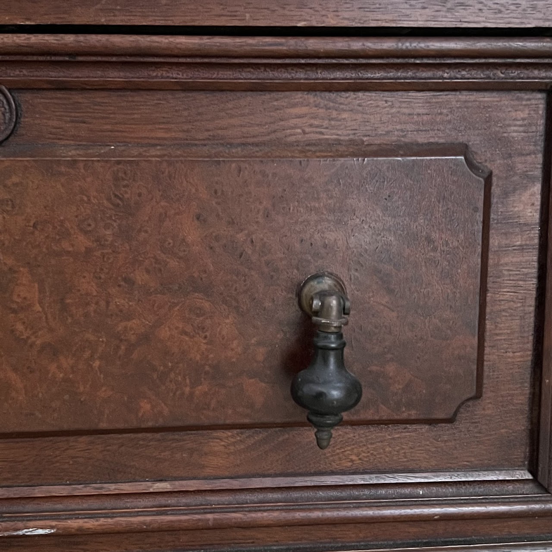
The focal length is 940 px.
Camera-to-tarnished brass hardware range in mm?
394 mm
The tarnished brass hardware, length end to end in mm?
73 mm
